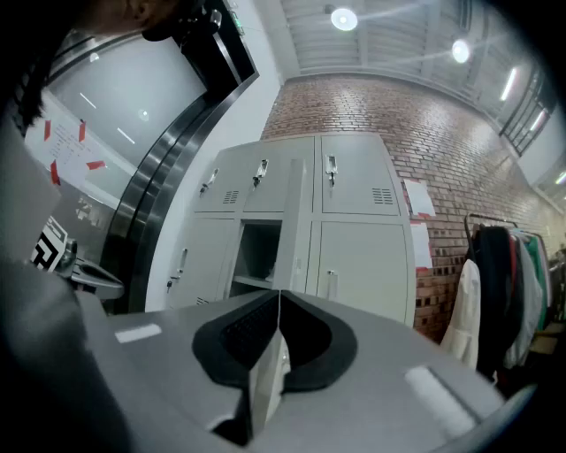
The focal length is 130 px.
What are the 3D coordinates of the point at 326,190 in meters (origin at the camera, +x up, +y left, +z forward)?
(0.120, -0.148, 0.439)

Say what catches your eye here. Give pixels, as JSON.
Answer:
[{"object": "door", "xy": [296, 231]}]

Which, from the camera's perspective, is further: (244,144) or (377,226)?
(244,144)

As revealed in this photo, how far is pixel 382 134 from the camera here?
0.978 m

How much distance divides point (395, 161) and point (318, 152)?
0.889 meters

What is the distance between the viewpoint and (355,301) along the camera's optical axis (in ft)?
0.973

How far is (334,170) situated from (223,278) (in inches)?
21.85

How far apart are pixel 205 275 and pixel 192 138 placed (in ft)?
2.205

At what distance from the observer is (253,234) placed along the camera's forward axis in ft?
1.664

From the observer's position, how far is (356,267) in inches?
12.92

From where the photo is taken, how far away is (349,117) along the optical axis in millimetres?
1159

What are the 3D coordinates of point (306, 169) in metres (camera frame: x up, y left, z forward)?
(0.219, -0.089, 0.495)

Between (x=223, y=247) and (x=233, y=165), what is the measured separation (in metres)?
0.414

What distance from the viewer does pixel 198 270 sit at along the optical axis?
44.6 cm

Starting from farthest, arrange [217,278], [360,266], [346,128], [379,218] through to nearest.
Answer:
[346,128] → [217,278] → [379,218] → [360,266]

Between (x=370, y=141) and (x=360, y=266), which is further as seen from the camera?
(x=370, y=141)

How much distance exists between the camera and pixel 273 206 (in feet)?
1.534

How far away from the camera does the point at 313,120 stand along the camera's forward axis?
4.079 feet
